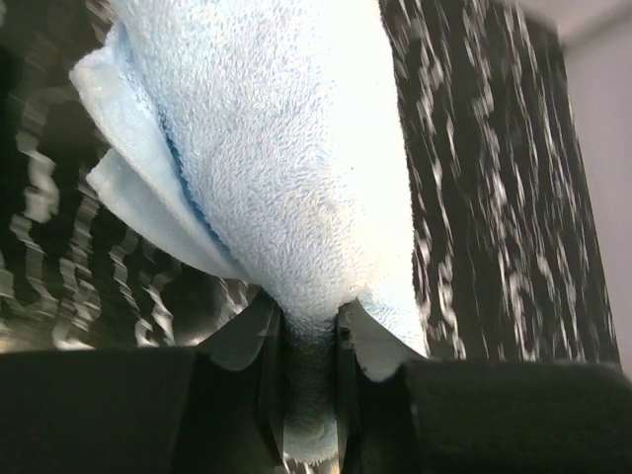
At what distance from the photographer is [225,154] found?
0.110 metres

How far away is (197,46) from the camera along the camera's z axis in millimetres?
104

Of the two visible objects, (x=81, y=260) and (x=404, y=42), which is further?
(x=404, y=42)

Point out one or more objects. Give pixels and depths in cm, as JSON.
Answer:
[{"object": "light blue towel", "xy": [297, 148], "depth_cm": 10.8}]

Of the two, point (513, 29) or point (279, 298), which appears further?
point (513, 29)

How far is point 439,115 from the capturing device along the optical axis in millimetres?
528

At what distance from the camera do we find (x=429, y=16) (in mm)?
555

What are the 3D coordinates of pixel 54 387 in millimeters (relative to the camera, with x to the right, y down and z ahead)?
(-22, 12, 32)

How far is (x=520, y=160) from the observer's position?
0.602 metres

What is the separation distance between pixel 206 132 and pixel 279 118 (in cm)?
2.1

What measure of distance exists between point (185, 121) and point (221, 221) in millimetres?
30

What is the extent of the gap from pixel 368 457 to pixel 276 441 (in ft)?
0.129

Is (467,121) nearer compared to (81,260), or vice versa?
(81,260)

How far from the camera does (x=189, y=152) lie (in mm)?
111

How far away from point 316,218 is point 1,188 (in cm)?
28.7

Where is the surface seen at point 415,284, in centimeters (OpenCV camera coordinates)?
(11.5, 5.2, 45.2)

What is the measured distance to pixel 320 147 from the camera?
0.109 m

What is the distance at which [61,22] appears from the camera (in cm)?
31.7
